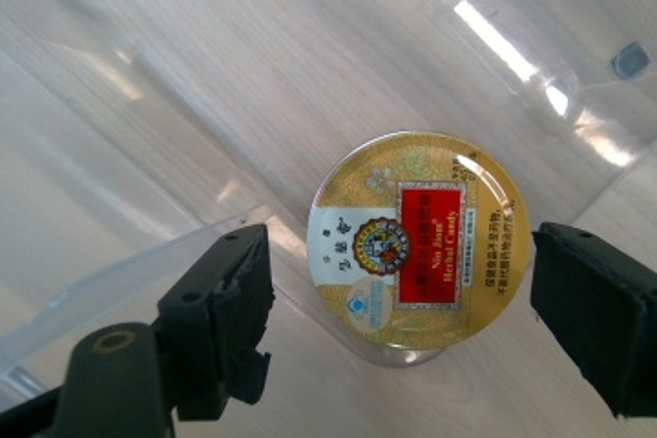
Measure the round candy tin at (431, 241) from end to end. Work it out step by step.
Physical size ~ 6.8 cm
Edge pixels: (309, 233), (528, 248)
Size in the image = sqrt((528 - 309)**2 + (248 - 233)**2) = 220 px
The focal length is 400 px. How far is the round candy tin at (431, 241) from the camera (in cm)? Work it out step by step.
Distance from the camera = focal length * physical size / size in the image = 400 * 6.8 / 220 = 12.4 cm
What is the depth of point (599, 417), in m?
0.160
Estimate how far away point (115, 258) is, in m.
0.151
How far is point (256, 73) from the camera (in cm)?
14.1
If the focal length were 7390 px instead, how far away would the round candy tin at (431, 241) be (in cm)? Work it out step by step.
Distance from the camera = focal length * physical size / size in the image = 7390 * 6.8 / 220 = 228.4 cm
